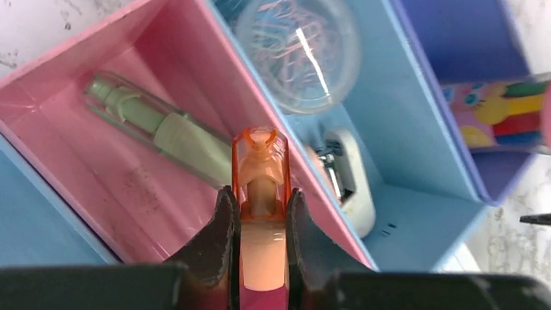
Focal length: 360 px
Do we move right or left to line up with the pink bin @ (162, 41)? Format: JSON
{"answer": "left"}
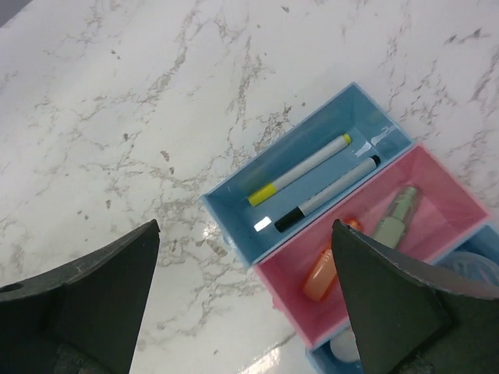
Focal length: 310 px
Do we move right or left to line up with the pink bin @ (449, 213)? Format: JSON
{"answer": "right"}
